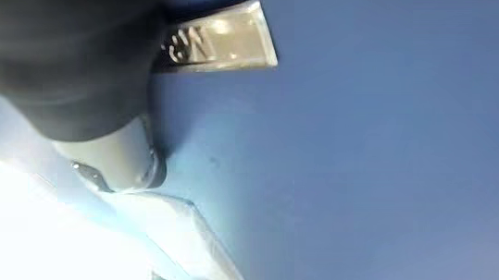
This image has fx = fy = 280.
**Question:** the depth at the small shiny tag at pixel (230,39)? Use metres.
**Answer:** Somewhere near 0.060 metres.

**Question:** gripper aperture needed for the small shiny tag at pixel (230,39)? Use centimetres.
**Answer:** Roughly 1.3 centimetres.

